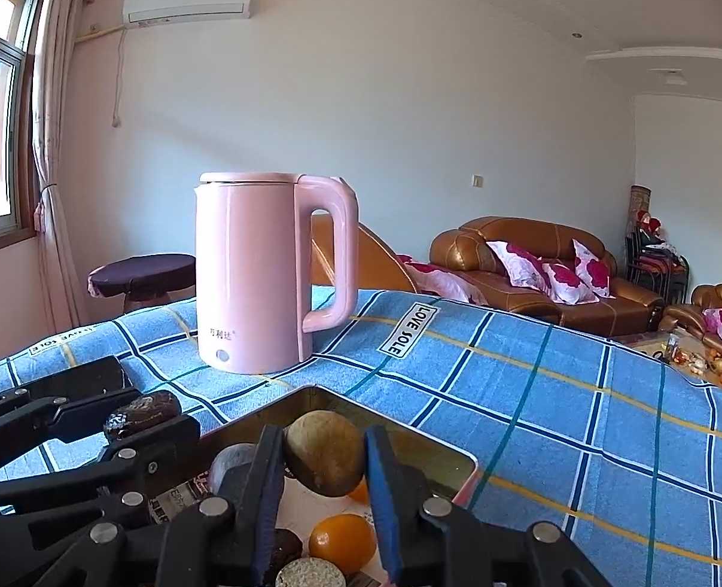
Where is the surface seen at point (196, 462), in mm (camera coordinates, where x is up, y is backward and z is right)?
(-108, -203, -106)

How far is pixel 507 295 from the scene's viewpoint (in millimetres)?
1914

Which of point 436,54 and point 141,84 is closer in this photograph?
point 141,84

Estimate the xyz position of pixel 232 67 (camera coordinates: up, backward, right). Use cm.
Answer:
(144.5, -187.8, -74.1)

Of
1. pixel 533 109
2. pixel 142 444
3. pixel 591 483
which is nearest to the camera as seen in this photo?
pixel 142 444

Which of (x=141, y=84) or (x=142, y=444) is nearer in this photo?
(x=142, y=444)

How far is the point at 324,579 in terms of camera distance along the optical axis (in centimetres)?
13.2

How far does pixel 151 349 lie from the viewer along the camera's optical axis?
39.0cm

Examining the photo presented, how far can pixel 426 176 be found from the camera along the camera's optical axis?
2.516m

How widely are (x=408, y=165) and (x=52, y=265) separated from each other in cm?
230.8

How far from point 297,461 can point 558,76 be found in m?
3.891

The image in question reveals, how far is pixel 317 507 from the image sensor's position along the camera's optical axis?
0.209 metres

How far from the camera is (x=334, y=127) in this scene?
7.263 ft

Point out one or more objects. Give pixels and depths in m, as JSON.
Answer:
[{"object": "brownish-green round fruit", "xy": [326, 453], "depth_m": 0.101}]

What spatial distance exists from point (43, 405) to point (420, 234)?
8.555 ft

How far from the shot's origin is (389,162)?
239.9 centimetres

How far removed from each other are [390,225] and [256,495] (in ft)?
8.233

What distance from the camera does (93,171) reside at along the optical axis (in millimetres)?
1719
